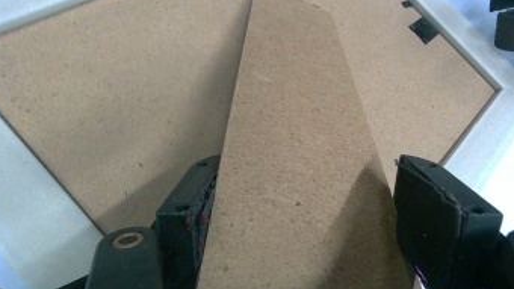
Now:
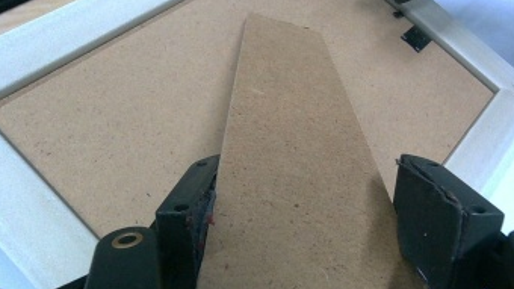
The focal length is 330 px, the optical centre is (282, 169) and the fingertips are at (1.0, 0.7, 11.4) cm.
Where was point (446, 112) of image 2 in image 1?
[451, 106]
